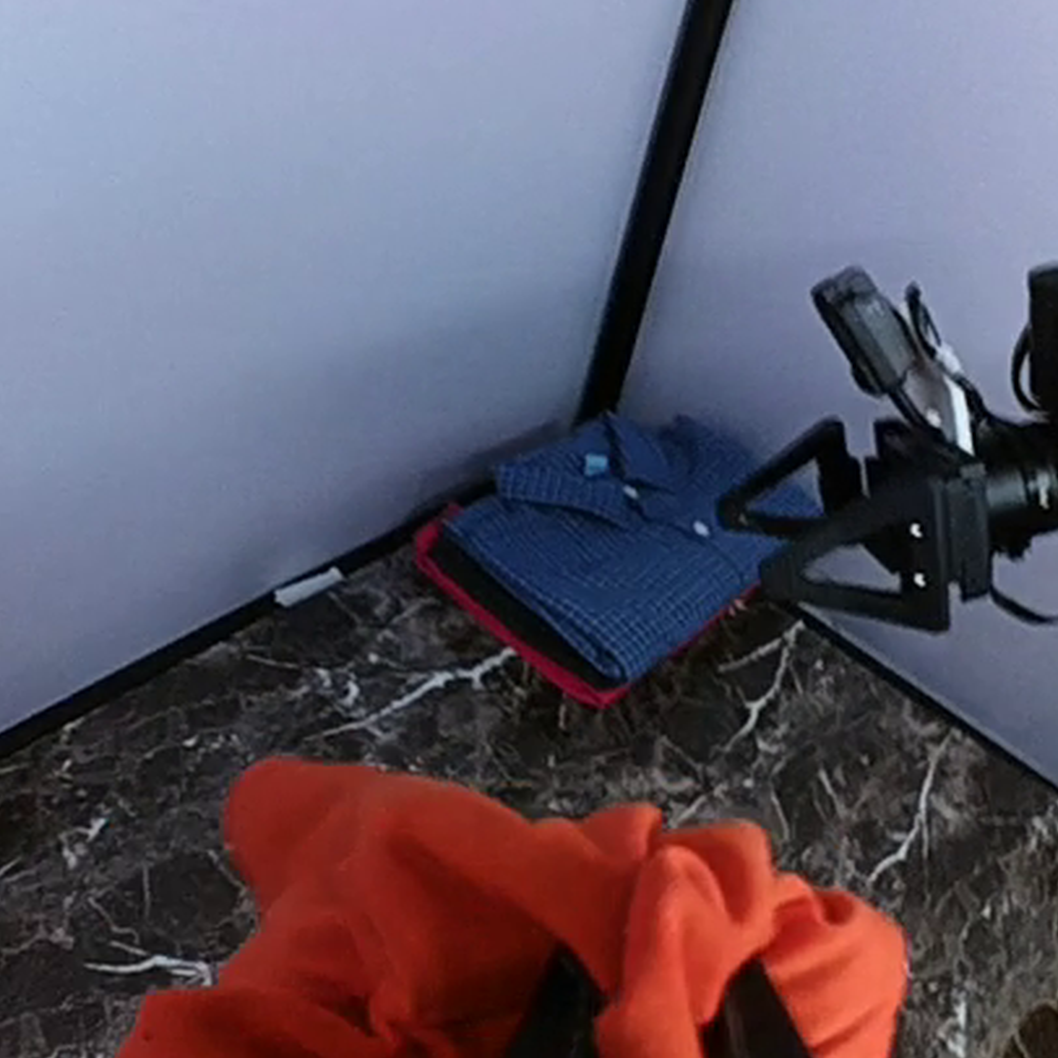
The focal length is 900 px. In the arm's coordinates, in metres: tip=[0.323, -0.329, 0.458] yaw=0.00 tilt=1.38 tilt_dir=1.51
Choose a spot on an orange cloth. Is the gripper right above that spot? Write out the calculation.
Orange cloth: pixel (415, 905)
Going straight down, the gripper lands at: (655, 972)
Gap right in the picture ≈ -0.028 m
Gap up in the picture ≈ 0.006 m
Picture right, in the arm's axes = (cos(yaw), sin(yaw)) = (cos(0.00), sin(0.00)) = (1.000, 0.000)
Picture up, in the arm's axes = (-sin(yaw), cos(yaw)) = (0.000, 1.000)
Move = gap right × picture right + gap up × picture up = -0.028 × (1.000, 0.000) + 0.006 × (0.000, 1.000) = (-0.028, 0.006) m
Goal = tip + move = (0.323, -0.329) + (-0.028, 0.006) = (0.295, -0.323) m
Distance to move = √((-0.028)² + 0.006²) = 0.029 m
Lined up (within 0.02 m)? 0.029 ≥ 0.02, so no
